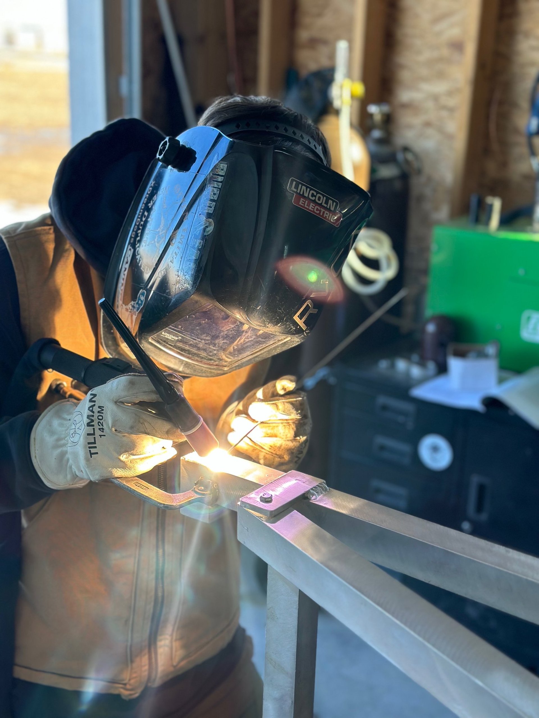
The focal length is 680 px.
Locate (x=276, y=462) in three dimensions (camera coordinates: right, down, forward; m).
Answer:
(0.01, 0.17, 1.09)

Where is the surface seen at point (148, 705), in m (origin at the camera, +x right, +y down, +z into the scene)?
(-0.18, 0.53, 1.04)

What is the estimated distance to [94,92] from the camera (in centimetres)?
279

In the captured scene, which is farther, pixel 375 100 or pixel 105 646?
pixel 375 100

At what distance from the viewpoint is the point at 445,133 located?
289 cm

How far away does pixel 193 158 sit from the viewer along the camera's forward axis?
0.86 meters

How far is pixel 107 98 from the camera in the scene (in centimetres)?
279

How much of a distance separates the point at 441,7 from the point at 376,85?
15.5 inches

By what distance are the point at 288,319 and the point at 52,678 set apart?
65cm

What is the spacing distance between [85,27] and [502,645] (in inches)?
109

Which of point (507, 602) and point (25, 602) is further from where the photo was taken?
point (25, 602)

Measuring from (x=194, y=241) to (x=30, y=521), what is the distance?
0.51 metres

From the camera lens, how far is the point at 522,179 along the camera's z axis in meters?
2.88

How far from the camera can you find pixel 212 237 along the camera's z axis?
813 mm

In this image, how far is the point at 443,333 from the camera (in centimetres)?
252

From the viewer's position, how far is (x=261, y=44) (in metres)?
3.03

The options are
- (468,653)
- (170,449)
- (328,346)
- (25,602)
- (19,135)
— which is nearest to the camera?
(468,653)

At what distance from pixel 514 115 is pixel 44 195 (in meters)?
2.90

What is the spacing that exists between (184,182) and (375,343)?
7.20 ft

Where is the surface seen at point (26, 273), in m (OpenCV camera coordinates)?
(-0.34, -0.12, 0.95)

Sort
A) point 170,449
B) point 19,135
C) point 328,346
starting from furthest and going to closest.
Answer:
point 19,135 > point 328,346 > point 170,449

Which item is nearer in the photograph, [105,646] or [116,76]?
[105,646]

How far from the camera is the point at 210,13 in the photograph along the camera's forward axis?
3.12 meters
